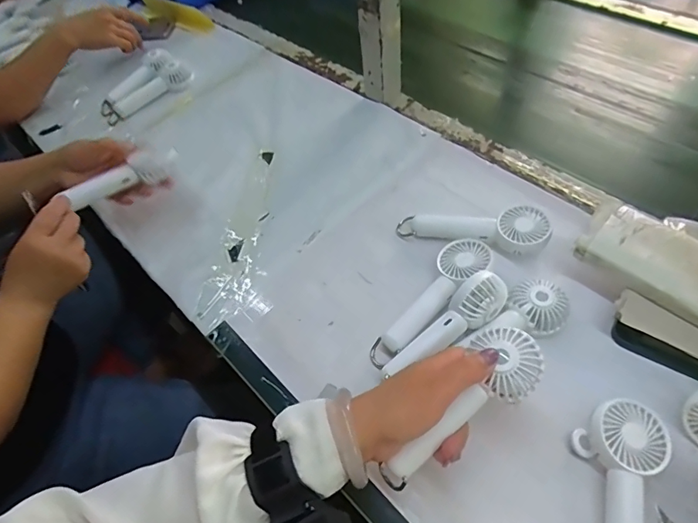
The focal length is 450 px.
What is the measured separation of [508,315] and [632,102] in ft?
1.423

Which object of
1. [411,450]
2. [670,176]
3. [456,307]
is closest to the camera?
[411,450]

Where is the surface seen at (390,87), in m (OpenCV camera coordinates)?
(0.062, -0.256, 0.660)

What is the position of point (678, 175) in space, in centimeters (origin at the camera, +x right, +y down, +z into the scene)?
(45.5, -11.8, 61.8)

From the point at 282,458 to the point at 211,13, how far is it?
916mm

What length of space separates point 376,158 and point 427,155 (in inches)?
2.75

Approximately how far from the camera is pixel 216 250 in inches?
21.51

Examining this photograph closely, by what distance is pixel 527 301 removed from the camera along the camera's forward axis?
434 mm

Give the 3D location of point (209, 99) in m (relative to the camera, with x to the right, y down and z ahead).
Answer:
(-0.229, -0.266, 0.736)

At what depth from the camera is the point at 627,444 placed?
1.158ft

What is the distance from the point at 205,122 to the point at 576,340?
0.563 meters

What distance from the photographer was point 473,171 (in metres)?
0.586

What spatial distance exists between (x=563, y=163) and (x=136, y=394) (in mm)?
724

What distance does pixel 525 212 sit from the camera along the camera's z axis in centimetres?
49.3

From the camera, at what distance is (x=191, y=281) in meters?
0.526

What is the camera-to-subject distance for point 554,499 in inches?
14.40

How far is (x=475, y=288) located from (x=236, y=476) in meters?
0.260

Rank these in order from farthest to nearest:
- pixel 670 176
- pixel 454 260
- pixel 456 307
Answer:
pixel 670 176 > pixel 454 260 > pixel 456 307

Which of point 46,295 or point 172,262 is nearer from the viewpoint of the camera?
point 46,295

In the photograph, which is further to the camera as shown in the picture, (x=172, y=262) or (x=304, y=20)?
(x=304, y=20)

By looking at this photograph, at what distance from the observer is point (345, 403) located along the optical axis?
1.097 ft

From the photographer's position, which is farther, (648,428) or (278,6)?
(278,6)

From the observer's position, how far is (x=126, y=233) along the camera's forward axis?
558mm
